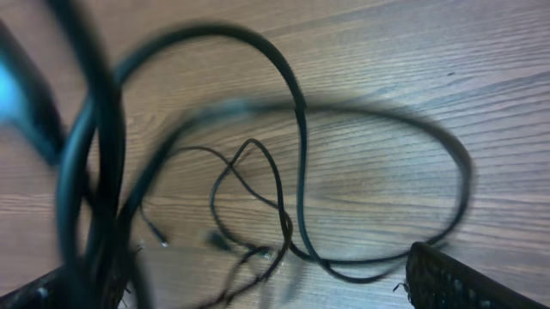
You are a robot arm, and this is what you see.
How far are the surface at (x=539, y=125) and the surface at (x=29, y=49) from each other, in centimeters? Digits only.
77.8
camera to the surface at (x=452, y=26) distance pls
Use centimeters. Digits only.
28.8
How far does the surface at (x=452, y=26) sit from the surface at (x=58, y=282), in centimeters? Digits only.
36.4
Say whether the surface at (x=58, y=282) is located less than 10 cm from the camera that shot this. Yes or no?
yes
